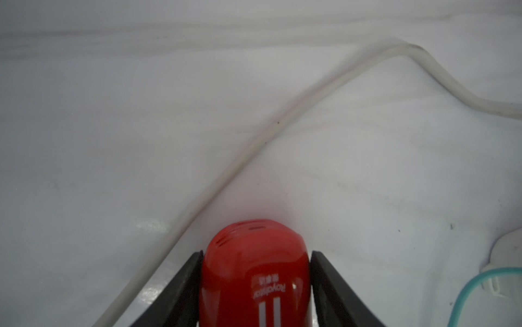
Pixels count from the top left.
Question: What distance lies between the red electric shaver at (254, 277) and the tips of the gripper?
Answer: 0.027 m from the fingertips.

